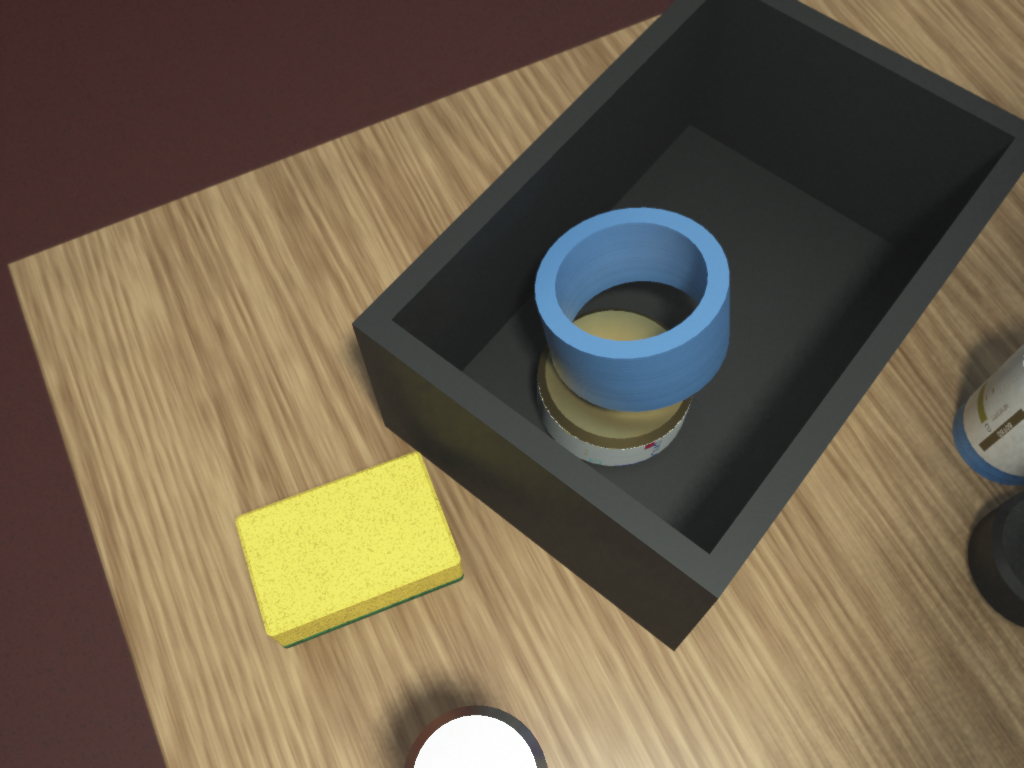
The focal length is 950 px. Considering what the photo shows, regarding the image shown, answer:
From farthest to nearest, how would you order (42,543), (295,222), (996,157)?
(42,543)
(295,222)
(996,157)

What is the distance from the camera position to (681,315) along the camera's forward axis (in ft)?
1.87

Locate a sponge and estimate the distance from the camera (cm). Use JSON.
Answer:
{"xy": [348, 550], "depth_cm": 47.4}

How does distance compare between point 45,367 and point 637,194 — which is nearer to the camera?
point 45,367

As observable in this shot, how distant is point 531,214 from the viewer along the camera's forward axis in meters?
0.50

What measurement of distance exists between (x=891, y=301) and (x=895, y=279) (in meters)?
0.02

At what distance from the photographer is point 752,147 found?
1.996 feet

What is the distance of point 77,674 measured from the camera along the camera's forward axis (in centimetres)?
114.9

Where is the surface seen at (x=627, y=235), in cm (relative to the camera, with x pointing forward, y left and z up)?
(50.4, -6.1, 7.9)

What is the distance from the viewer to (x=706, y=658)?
1.595 ft

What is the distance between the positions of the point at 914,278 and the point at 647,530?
0.18 metres

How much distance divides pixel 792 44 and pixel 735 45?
0.04 meters

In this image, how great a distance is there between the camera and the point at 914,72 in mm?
497

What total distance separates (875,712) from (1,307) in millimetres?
1310

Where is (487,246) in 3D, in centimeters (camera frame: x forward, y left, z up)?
(47.6, 1.2, 6.9)

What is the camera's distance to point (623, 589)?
1.521 ft

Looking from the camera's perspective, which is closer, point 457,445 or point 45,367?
point 457,445

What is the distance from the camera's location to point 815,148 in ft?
1.88
